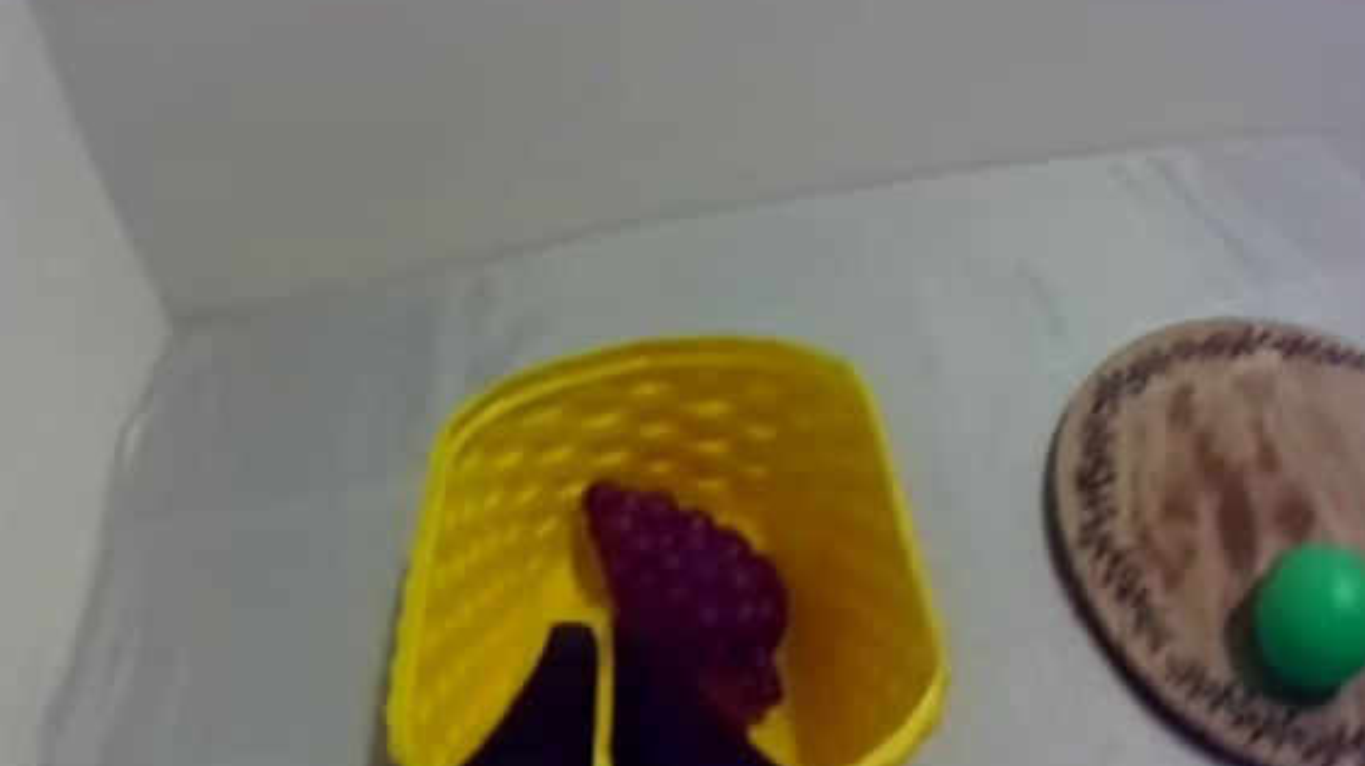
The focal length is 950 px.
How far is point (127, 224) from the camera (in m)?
0.70
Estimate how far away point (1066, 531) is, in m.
0.43
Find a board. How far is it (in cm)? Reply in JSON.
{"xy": [1191, 526], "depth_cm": 42.6}
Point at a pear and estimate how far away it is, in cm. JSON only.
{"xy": [1317, 618], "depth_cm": 31.9}
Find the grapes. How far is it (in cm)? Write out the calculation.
Pixel: (687, 582)
Edges: (582, 499), (775, 658)
Apparent size = √((775 - 582)² + (658 - 499)²) = 250 px
Actual size ≈ 11.8 cm
Depth = focal length × actual size / apparent size = 950 × 11.8 / 250 = 44.8 cm
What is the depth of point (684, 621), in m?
0.40
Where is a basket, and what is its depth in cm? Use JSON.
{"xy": [495, 475], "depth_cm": 42.4}
